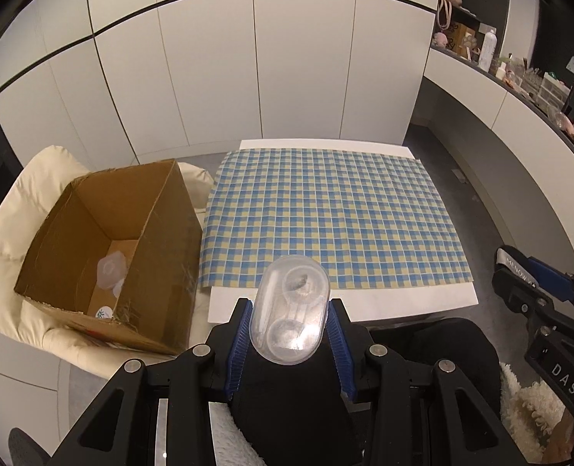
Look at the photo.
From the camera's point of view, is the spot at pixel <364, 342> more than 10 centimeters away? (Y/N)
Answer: N
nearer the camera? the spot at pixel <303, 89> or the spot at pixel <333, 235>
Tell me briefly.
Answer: It looks like the spot at pixel <333, 235> is nearer.
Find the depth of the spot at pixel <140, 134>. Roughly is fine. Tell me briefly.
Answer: Somewhere near 123 centimeters.
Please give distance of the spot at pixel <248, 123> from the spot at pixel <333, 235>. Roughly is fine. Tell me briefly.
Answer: 108 centimeters or so.
